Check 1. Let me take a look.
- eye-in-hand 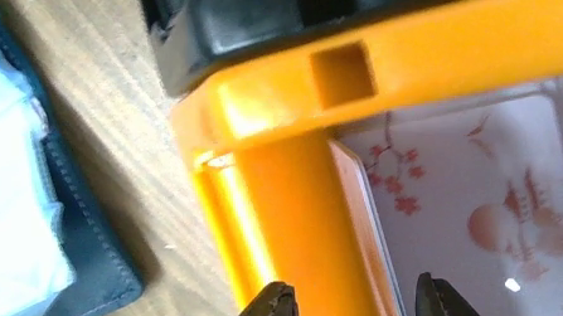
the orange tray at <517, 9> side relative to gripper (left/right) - Right
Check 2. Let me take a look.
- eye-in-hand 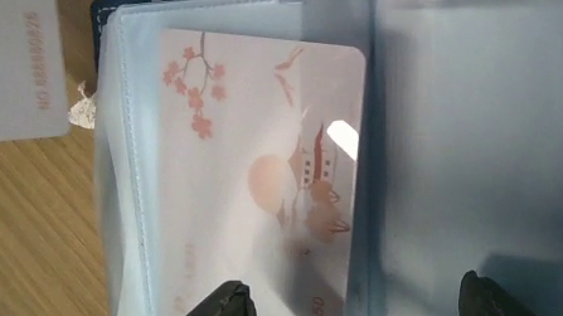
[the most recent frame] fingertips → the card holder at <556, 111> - 5.2cm
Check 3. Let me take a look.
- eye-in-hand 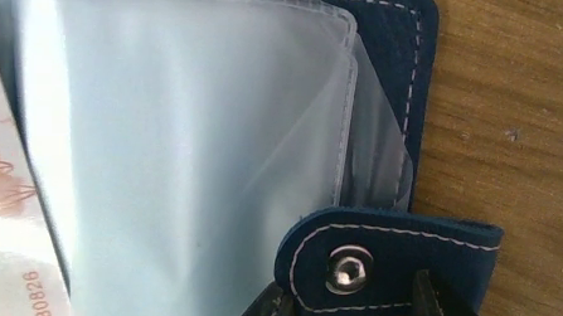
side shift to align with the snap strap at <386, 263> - 0.5cm right
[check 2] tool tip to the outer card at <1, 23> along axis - 3.8cm
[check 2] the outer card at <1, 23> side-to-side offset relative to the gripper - 8.0cm left
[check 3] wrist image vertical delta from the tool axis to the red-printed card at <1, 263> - 1.1cm up
